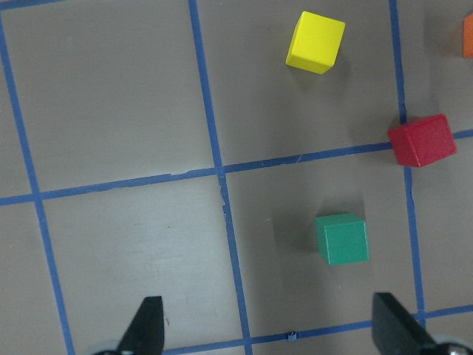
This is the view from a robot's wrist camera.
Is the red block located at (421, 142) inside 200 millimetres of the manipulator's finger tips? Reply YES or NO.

NO

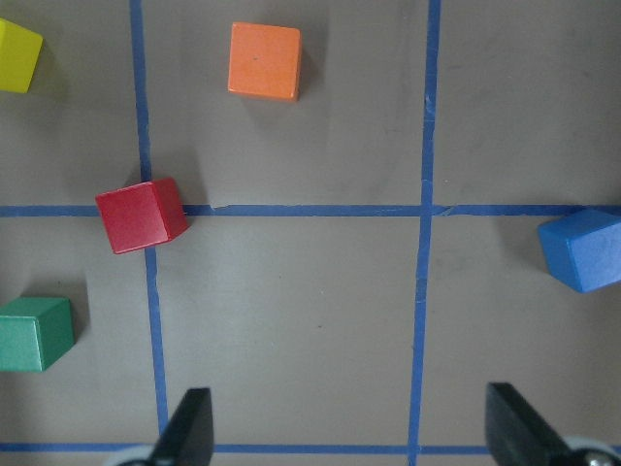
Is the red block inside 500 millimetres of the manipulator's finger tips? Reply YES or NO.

YES

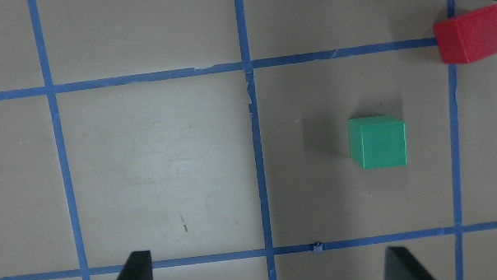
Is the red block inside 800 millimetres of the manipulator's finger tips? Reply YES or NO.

YES

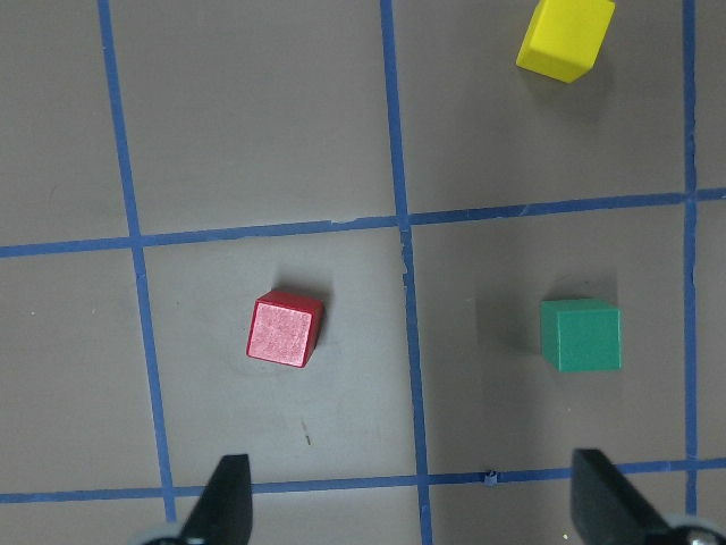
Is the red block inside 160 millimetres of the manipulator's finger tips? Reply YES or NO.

NO

